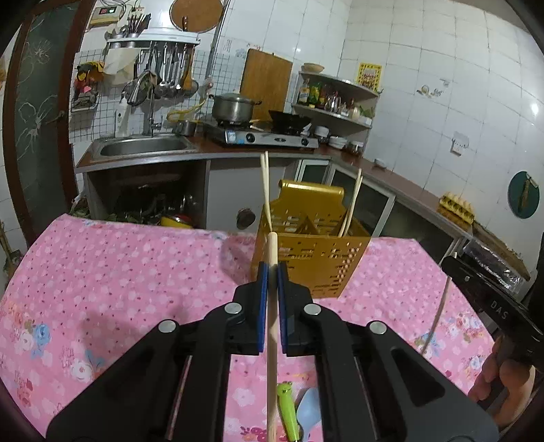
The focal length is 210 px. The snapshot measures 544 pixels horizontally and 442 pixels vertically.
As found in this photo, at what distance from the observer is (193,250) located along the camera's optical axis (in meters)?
0.371

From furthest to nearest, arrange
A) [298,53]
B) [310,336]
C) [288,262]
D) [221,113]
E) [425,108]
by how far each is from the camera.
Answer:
[298,53] > [425,108] > [221,113] > [288,262] > [310,336]

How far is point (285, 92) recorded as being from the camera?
1547 mm

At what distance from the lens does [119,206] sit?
1.064 metres

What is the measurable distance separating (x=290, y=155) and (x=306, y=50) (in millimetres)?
1180

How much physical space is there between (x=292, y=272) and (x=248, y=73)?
5.045 ft

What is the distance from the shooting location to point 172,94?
3.376 ft

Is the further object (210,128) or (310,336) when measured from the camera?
(210,128)

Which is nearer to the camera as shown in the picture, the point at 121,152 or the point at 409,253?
the point at 409,253

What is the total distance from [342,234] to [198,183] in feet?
2.897

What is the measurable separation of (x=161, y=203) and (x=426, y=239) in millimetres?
1712

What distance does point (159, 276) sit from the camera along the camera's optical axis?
30.1cm

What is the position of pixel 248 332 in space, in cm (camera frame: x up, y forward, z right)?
(-4.2, 7.2, -0.9)

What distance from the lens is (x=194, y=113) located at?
1.221m

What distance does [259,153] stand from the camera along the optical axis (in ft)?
3.522

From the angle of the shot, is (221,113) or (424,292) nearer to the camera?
(424,292)

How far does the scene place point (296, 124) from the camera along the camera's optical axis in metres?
1.339

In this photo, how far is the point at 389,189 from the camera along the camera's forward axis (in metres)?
1.144

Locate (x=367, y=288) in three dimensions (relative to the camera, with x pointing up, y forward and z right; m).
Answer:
(-0.132, 0.368, 0.187)

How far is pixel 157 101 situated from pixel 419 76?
203.8cm

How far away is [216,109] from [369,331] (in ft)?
4.138

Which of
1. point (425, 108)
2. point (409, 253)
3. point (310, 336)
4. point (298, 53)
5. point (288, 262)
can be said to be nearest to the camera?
point (310, 336)

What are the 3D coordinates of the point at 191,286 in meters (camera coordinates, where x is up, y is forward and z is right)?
(-0.103, 0.303, -0.125)
